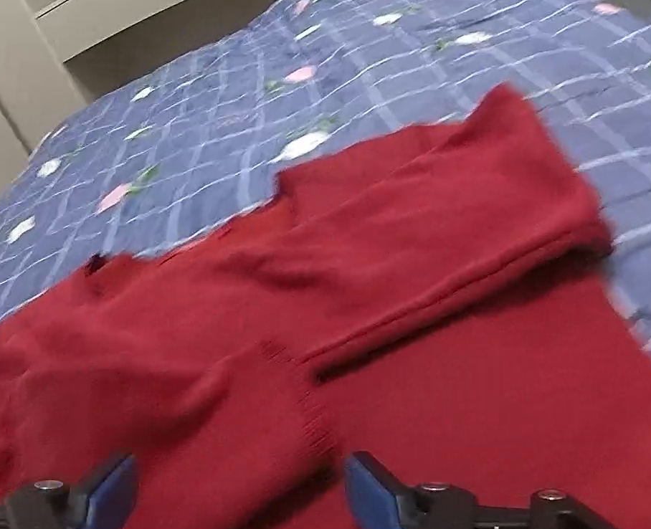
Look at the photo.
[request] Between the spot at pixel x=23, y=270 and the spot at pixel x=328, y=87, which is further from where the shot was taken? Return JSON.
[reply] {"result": "spot at pixel x=328, y=87"}
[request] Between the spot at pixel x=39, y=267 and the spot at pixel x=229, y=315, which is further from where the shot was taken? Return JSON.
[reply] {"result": "spot at pixel x=39, y=267"}
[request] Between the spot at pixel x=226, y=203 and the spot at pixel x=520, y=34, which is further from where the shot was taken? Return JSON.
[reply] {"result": "spot at pixel x=520, y=34"}
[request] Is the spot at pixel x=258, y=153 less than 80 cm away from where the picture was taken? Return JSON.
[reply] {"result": true}
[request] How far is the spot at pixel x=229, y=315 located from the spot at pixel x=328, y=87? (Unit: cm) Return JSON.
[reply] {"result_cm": 37.9}
